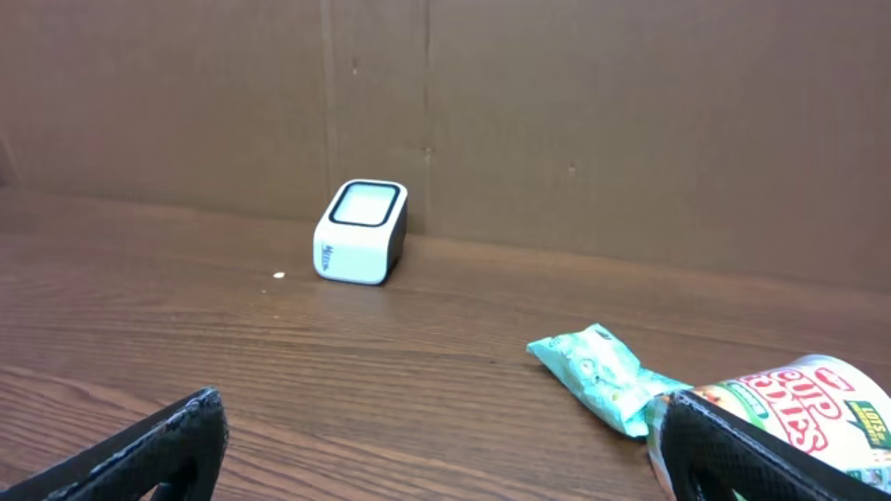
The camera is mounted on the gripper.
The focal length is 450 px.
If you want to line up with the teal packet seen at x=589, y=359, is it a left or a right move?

Confirmed: right.

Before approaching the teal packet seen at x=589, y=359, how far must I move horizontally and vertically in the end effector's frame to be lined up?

Go 0.115 metres right and 0.155 metres down.

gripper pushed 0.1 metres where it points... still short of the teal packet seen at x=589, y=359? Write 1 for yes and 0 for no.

1

